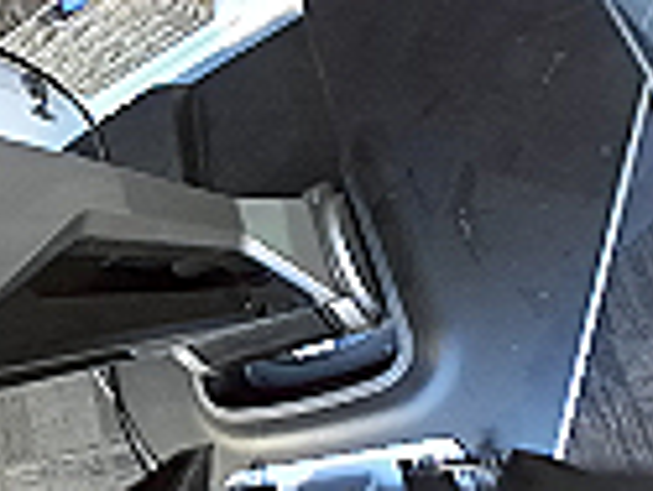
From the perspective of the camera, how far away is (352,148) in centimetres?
43.4

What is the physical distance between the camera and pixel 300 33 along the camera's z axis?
0.531m

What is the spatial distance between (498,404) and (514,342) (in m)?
0.048

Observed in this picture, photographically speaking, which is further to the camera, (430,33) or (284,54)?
(284,54)

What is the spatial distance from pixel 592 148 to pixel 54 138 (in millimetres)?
778

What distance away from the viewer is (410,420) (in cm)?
37.4

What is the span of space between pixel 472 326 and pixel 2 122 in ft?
2.388

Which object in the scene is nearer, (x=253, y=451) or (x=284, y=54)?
(x=253, y=451)

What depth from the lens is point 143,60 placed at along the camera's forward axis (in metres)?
0.762

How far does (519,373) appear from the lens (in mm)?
353

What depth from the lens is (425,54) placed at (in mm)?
422

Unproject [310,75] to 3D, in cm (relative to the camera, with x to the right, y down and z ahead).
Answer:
(-1.8, -18.8, 50.7)

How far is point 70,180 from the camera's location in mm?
156

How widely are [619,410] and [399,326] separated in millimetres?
398

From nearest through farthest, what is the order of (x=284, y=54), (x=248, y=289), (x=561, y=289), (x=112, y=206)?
(x=112, y=206), (x=248, y=289), (x=561, y=289), (x=284, y=54)

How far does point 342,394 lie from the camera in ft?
1.223

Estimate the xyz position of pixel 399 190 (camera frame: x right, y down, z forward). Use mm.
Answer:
(63, -48, 410)

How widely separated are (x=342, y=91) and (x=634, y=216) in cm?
27.3

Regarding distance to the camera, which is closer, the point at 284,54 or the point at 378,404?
the point at 378,404

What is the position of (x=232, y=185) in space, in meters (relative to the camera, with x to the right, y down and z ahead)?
(-0.108, -0.069, 0.514)

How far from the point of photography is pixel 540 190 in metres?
0.368

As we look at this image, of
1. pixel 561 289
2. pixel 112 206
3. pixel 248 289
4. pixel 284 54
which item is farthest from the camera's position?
pixel 284 54

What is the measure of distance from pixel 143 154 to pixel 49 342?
17.70 inches
